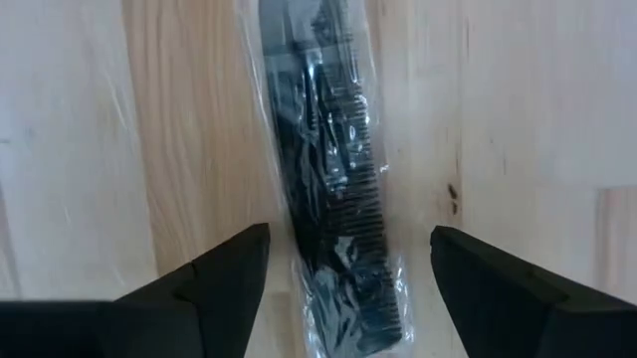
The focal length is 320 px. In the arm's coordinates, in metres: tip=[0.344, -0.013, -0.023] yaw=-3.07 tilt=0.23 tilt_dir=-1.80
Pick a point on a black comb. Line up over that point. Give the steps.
Black comb: at (317, 99)
Going straight down, the gripper lands at: (349, 235)
Gap right in the image ≈ -0.012 m
Gap up in the image ≈ 0.044 m
Image right, in the arm's axes = (cos(yaw), sin(yaw)) = (cos(-3.07), sin(-3.07)) = (-0.997, -0.072)
Image up, in the arm's axes = (-sin(yaw), cos(yaw)) = (0.072, -0.997)
Move = gap right × image right + gap up × image up = -0.012 × (-0.997, -0.072) + 0.044 × (0.072, -0.997) = (0.015, -0.043) m
Goal = tip + move = (0.344, -0.013) + (0.015, -0.043) = (0.359, -0.056) m
Length of the move = √(0.015² + (-0.043)²) = 0.046 m
Lined up already (within 0.02 m)? 0.046 ≥ 0.02, so no
